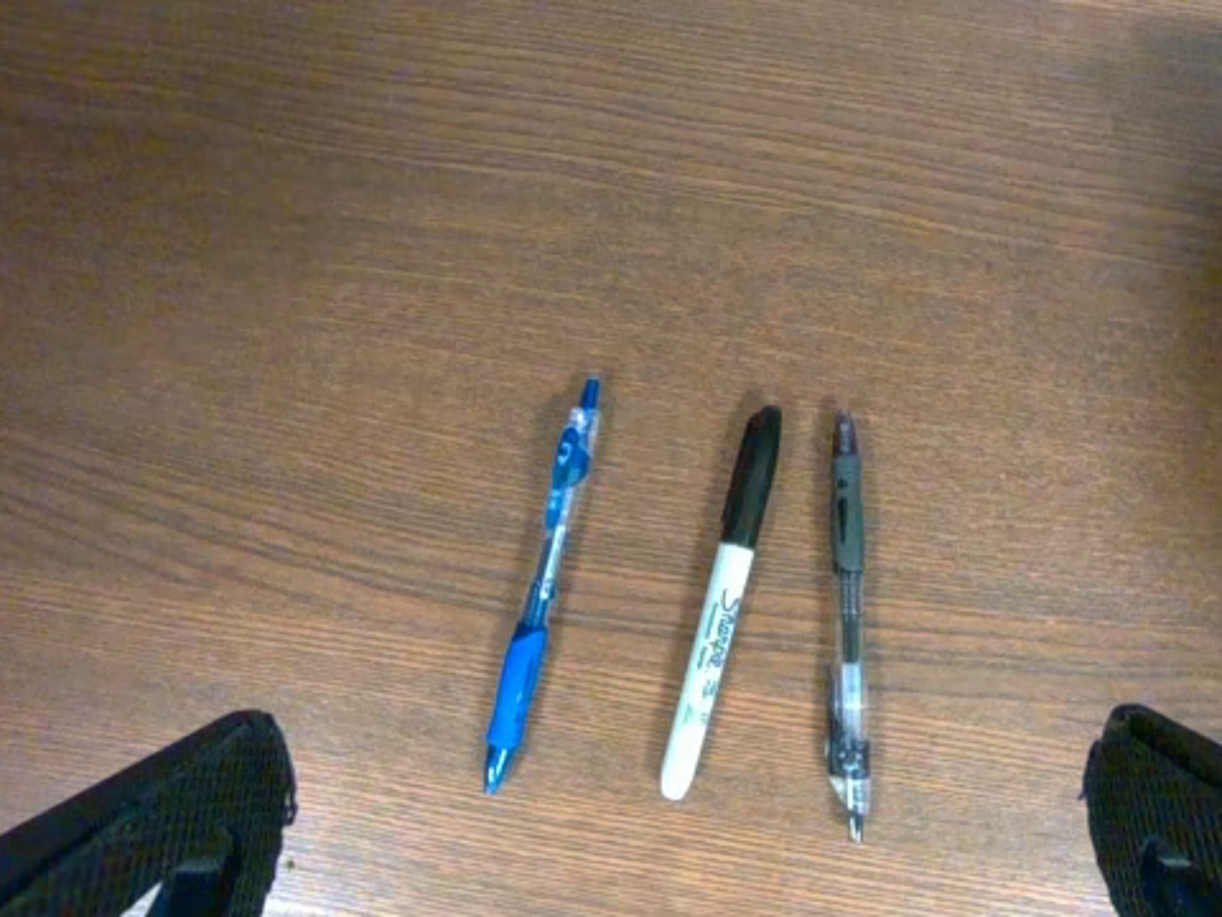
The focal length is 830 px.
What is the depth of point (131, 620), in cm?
28.8
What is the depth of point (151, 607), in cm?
28.8
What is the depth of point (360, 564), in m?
0.291
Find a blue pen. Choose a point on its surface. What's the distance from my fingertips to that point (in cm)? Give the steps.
Where the fingertips would meet: pixel (693, 753), depth ≈ 9.5 cm
Blue pen: pixel (574, 459), depth ≈ 28.6 cm
Forward = object depth − fingertip depth = 28.6 − 9.5 = 19.1 cm
Right of the fingertips ≈ -4.3 cm
Down from the fingertips ≈ -3.4 cm
Total distance = √(forward² + right² + down²) = √(19.1² + (-4.3)² + (-3.4)²) = 19.9 cm
